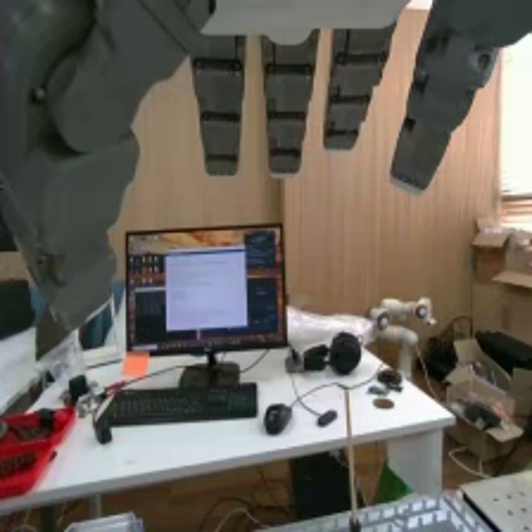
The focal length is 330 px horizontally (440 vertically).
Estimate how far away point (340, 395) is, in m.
0.984
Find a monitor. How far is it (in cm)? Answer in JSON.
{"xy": [212, 290], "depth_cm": 110.3}
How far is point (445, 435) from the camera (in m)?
2.237
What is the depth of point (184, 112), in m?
2.653
